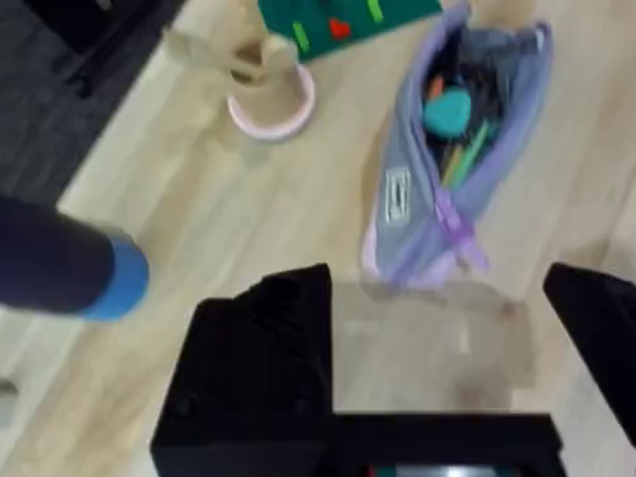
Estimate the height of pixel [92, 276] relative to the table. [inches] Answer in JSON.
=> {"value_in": 3.1}
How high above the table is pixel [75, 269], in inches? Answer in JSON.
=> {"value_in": 3.8}
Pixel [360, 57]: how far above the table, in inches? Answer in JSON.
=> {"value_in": 0.0}
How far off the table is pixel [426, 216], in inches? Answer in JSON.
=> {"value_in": 3.4}
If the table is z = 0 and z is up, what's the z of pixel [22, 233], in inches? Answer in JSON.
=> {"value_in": 5.7}
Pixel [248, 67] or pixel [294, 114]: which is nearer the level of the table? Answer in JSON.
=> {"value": "pixel [294, 114]"}
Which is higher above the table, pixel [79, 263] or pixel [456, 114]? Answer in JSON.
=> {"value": "pixel [79, 263]"}
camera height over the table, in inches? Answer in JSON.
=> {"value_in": 15.7}
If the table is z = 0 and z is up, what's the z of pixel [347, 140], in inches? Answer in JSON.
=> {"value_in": 0.0}
